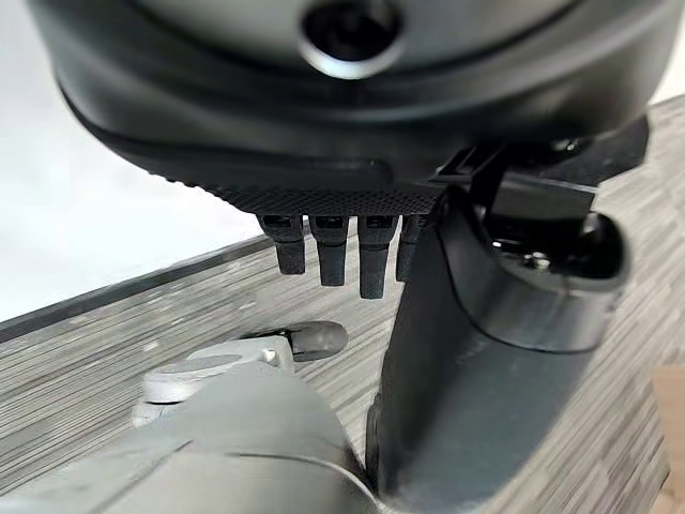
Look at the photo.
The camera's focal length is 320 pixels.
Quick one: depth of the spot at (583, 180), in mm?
53mm
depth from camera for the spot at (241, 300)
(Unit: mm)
552mm
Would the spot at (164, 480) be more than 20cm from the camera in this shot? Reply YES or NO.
NO
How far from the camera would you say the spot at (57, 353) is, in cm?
46.2cm
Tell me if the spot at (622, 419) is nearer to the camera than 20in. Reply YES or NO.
NO
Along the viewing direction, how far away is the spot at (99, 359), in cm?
47.9cm
